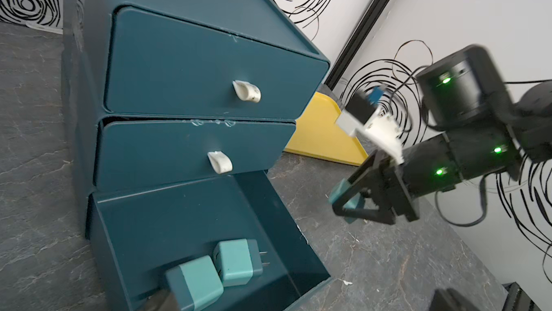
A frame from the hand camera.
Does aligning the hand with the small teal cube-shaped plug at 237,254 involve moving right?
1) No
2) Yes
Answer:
1
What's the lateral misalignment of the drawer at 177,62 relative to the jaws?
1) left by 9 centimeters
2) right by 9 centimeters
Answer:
1
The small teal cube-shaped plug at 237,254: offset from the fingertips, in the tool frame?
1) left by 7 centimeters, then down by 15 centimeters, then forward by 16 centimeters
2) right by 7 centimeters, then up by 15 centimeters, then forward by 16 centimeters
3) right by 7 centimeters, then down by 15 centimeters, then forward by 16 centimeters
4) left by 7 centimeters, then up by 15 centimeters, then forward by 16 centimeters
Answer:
1
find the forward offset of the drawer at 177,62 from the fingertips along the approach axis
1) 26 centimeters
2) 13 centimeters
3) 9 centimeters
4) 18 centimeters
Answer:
2
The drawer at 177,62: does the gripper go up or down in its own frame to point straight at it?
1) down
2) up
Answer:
2
